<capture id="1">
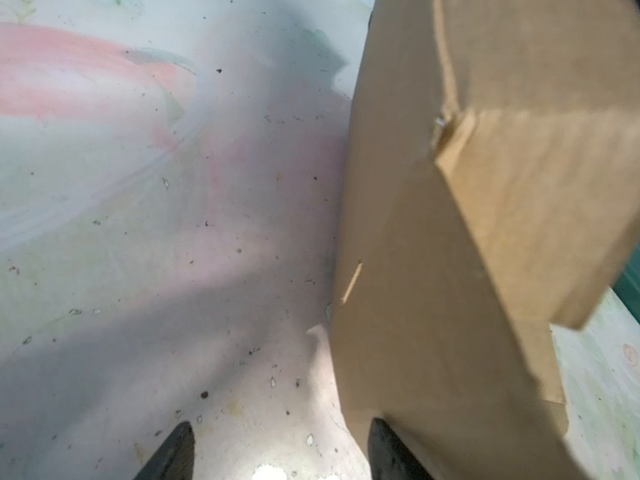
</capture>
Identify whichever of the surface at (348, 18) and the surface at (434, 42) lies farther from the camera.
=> The surface at (348, 18).
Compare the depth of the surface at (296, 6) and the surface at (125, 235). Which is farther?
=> The surface at (296, 6).
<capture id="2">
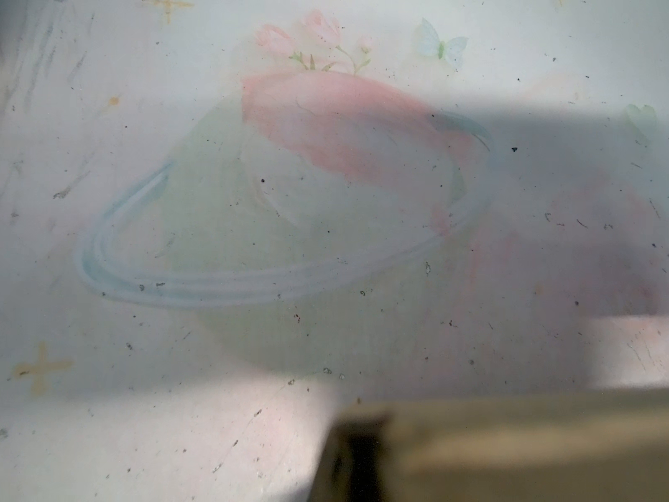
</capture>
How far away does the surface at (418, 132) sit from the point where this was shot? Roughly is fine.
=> 0.21 m.
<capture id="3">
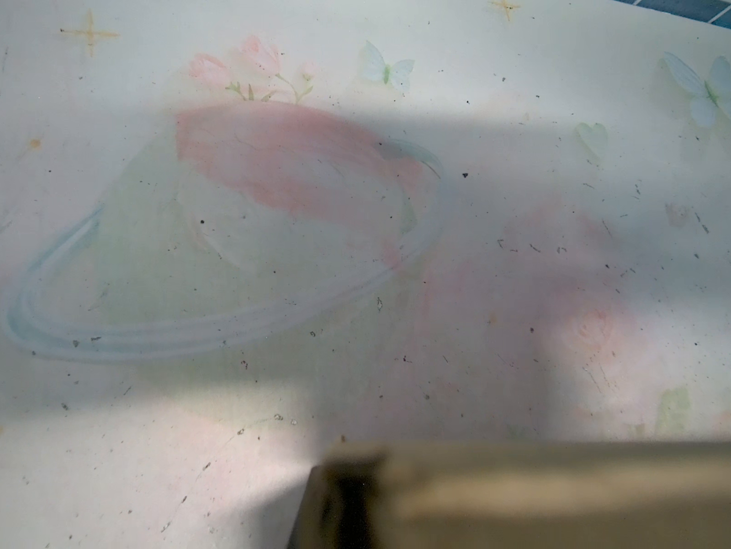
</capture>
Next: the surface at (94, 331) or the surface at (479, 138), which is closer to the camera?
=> The surface at (94, 331).
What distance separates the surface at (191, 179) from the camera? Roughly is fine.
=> 0.18 m.
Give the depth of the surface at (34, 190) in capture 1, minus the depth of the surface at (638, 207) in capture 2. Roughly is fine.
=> -0.08 m.
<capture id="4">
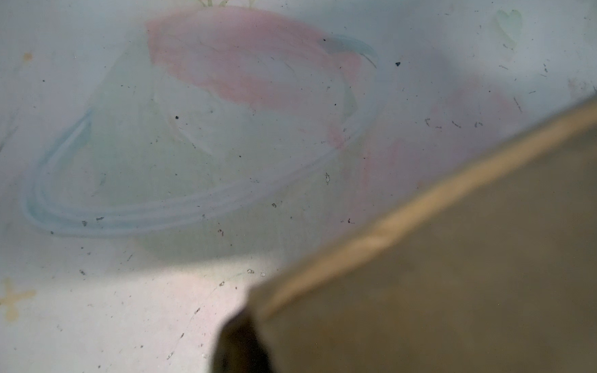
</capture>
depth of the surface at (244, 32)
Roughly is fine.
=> 0.19 m.
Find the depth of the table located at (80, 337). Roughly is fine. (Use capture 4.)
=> 0.13 m.
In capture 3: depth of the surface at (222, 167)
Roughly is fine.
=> 0.19 m.
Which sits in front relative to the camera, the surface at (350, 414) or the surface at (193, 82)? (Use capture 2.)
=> The surface at (350, 414).
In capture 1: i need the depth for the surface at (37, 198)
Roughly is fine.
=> 0.14 m.
